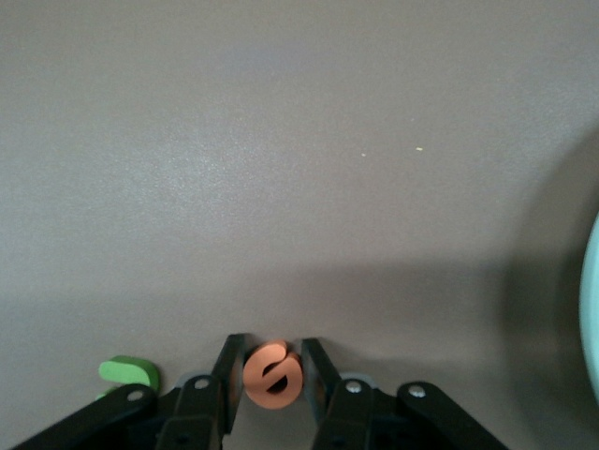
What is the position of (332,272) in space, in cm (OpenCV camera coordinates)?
(1.3, 2.0, 15.5)

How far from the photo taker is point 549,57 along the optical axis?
0.489 feet

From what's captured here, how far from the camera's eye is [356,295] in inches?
6.07

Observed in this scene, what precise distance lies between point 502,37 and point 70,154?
0.198 m

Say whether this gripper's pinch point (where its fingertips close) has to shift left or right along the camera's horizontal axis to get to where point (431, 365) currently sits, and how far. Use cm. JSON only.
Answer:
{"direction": "right", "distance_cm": 6.5}

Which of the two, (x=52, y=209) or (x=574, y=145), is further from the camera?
(x=52, y=209)

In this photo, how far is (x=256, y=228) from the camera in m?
0.159

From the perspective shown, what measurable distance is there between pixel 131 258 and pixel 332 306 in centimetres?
9.3

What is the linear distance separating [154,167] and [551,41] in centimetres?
17.8

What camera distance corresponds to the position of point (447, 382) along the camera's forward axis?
0.491 feet

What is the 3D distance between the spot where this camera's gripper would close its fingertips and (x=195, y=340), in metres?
0.038

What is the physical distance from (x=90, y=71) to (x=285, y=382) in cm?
16.6

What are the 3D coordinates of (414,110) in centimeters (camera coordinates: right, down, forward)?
(4.8, -4.9, 15.4)

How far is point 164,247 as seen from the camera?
162 mm

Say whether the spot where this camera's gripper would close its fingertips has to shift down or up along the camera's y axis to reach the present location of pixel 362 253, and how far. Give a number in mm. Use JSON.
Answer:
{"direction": "up", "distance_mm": 48}

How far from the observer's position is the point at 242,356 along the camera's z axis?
0.152m

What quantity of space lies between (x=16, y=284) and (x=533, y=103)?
244 mm

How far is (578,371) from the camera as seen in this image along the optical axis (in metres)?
0.144

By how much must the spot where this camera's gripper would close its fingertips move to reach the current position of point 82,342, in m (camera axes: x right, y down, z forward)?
(-0.090, -0.006, 0.001)

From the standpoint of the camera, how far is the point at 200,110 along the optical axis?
0.531 feet

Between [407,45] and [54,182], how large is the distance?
0.562 ft

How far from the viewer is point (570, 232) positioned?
146 mm

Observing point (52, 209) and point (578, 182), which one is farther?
point (52, 209)

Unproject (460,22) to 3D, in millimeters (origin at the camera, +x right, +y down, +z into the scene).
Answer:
(67, -86, 153)
